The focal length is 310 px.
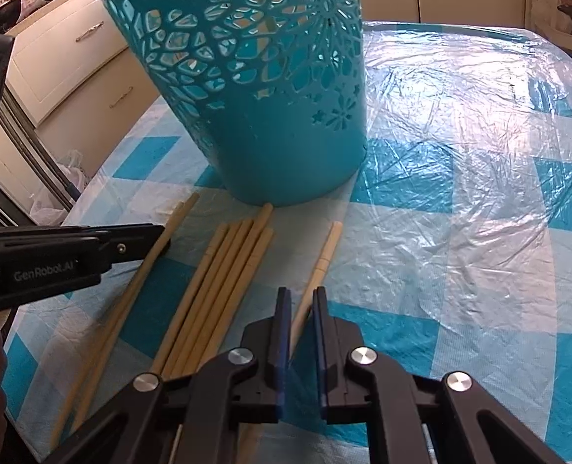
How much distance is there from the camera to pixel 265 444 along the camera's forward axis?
3.89 inches

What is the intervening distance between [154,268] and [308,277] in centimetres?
9.5

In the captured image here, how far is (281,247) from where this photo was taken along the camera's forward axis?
0.155 m

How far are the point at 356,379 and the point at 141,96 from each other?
4.683 feet

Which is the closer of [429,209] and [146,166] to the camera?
[429,209]

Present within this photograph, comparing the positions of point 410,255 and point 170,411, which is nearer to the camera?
point 170,411

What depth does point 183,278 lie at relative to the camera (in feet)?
0.525

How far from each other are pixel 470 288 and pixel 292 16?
5.09 inches

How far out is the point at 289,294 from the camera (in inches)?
4.70

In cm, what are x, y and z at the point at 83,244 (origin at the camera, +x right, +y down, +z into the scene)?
(-9.8, 0.7, 12.3)

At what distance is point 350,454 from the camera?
8.8cm

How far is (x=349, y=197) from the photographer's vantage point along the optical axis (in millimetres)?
162

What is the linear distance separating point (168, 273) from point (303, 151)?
100mm

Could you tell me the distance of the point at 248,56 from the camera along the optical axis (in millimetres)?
96

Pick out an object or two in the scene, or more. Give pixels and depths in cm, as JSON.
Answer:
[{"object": "lone stick", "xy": [326, 249], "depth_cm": 14.7}]

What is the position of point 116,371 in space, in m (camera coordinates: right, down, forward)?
(-0.093, 0.076, 0.134)

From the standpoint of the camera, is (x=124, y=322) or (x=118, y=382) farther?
(x=124, y=322)

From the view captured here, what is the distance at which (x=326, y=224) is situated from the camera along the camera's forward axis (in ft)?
0.511
